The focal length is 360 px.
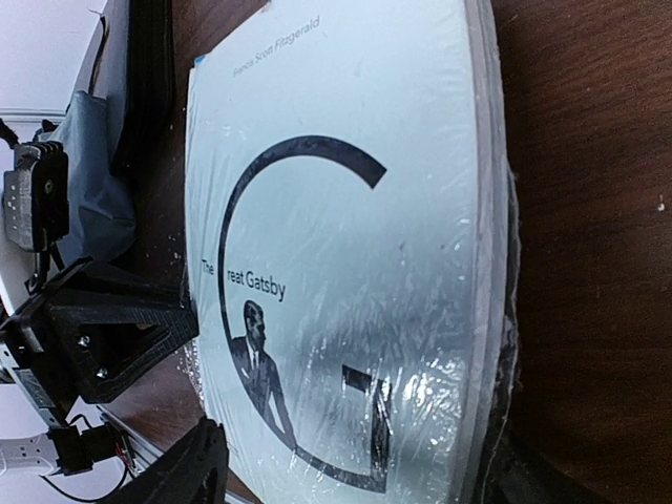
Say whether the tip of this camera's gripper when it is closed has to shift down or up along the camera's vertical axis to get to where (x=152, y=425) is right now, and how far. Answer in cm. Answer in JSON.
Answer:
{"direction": "down", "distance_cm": 14.2}

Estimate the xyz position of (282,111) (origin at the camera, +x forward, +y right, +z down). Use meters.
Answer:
(0.103, -0.018, -0.042)

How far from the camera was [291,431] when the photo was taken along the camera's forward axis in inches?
4.45

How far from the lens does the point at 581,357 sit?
0.263 ft

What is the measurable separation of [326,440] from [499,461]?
0.174 ft

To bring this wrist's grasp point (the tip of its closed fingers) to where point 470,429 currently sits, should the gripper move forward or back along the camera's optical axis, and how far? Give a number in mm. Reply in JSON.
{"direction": "back", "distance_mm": 25}

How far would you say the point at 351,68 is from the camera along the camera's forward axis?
8.3cm

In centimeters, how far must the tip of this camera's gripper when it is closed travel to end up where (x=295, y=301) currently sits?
4.4

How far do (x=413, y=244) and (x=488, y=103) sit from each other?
0.110ft

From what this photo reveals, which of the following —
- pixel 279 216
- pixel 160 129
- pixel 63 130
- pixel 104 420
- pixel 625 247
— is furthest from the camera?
pixel 104 420

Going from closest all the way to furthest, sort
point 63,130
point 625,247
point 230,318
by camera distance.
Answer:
1. point 625,247
2. point 230,318
3. point 63,130

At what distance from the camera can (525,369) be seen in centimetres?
9.1

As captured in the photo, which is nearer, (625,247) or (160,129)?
(625,247)

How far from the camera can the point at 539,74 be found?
0.264ft

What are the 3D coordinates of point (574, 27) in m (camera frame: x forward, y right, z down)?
(0.071, 0.065, -0.062)

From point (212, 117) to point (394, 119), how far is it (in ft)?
0.31

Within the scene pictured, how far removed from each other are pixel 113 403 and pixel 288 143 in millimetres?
592

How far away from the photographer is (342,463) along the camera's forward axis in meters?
0.10

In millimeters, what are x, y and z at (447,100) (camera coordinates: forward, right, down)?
(66, 22, -31)

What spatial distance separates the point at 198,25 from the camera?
19.6 centimetres

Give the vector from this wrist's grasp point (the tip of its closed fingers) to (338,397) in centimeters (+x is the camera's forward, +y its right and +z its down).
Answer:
(0.2, -0.2, -1.3)

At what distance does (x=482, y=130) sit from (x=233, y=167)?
0.09m

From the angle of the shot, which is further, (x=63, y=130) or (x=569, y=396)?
(x=63, y=130)

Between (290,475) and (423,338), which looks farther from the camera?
(290,475)

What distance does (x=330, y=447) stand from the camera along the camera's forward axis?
9.9 centimetres

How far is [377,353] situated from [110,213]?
0.902 feet

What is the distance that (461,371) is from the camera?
0.223 ft
